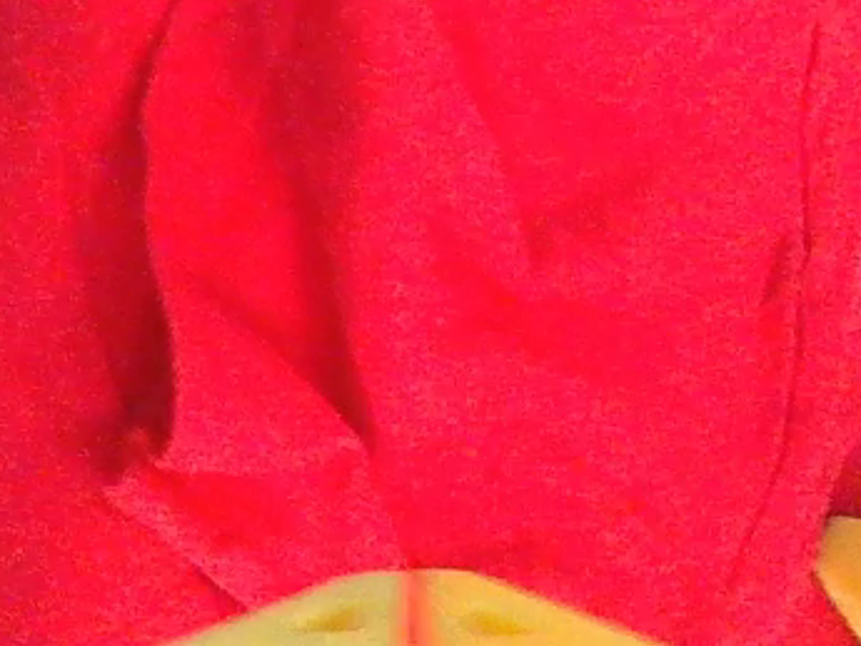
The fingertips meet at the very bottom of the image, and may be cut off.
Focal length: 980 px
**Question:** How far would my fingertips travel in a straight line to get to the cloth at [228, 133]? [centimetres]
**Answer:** 10.2 centimetres

